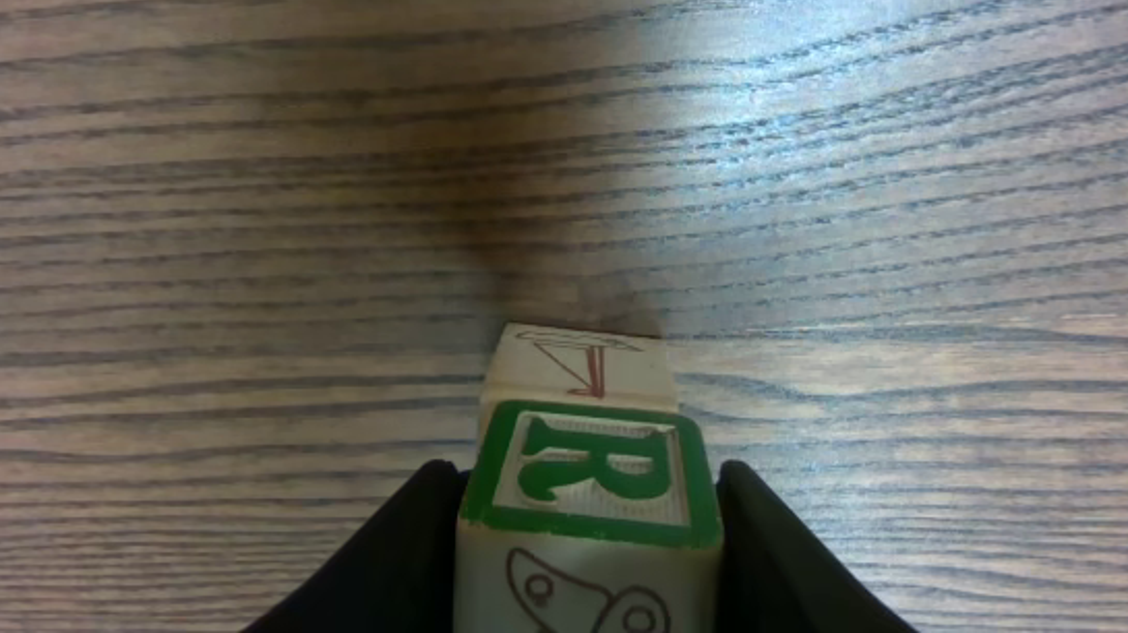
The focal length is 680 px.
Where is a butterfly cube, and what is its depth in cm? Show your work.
Pixel: (588, 520)
Endpoints: (460, 517), (717, 517)
Apparent size = 717 - 460 = 257 px
Real size ≈ 3.0 cm
Distance from the camera = focal length * real size / apparent size = 680 * 3.0 / 257 = 7.9 cm
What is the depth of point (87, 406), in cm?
14.1
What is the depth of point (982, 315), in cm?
12.4
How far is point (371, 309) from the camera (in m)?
0.131
